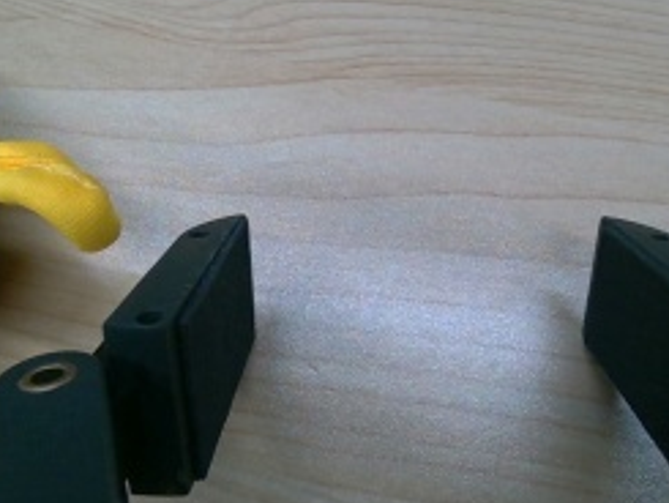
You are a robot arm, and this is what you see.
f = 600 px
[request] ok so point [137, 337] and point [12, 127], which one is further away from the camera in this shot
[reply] point [12, 127]
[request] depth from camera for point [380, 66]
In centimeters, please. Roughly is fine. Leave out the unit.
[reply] 14
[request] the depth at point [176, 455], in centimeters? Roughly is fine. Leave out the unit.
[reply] 7
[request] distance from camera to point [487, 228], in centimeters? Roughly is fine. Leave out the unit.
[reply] 12
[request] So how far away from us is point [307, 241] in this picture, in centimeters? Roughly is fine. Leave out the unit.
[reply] 12
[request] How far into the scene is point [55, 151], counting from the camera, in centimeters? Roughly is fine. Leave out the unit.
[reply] 10
